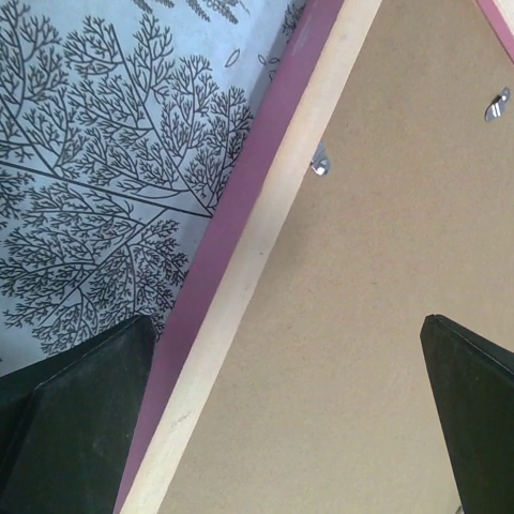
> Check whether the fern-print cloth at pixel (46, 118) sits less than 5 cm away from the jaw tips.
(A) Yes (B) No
(B)
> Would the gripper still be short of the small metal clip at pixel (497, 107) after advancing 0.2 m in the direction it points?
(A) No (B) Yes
(A)
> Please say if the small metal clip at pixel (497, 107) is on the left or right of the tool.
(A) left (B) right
(B)
